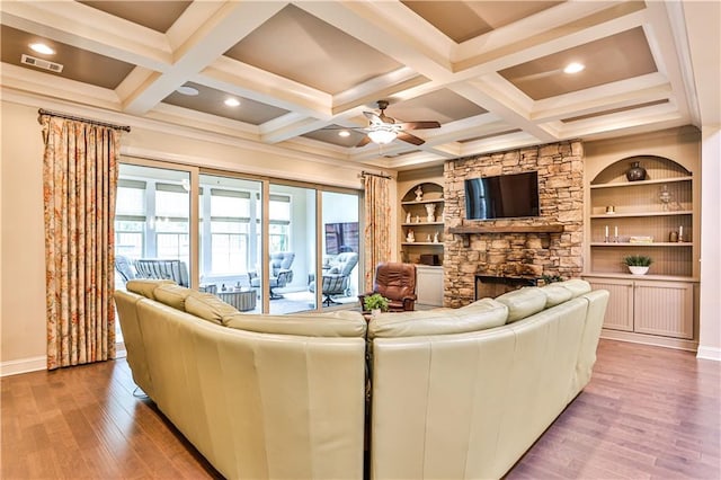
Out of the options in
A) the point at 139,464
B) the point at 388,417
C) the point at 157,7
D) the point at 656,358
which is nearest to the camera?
the point at 388,417

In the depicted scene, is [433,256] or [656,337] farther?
[433,256]

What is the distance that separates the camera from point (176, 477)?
2.18 m

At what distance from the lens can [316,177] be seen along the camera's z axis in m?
6.53

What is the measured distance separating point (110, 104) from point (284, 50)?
2337 millimetres

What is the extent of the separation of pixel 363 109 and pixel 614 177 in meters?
4.03

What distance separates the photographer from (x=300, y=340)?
1724mm

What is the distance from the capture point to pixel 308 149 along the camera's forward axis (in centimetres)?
626

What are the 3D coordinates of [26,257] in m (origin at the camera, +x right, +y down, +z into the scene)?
(-3.43, 0.18, 3.91)

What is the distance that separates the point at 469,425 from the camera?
1858 millimetres

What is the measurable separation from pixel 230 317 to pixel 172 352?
0.62 meters

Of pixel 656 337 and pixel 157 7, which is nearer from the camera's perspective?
pixel 157 7

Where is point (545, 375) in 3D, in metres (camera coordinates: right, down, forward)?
(1.16, 0.85, 2.39)

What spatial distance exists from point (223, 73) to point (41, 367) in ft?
11.7

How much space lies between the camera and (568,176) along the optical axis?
560 centimetres

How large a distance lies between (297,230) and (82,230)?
311cm

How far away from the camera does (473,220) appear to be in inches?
262

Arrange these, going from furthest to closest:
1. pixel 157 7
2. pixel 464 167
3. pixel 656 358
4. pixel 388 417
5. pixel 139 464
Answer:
pixel 464 167 → pixel 656 358 → pixel 157 7 → pixel 139 464 → pixel 388 417

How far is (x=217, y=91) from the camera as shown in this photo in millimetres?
4246

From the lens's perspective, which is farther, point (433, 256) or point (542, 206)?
point (433, 256)

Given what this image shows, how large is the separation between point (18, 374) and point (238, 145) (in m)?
3.61

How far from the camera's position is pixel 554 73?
12.5 ft

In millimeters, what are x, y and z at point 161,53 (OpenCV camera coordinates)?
(-1642, -1539, 3143)
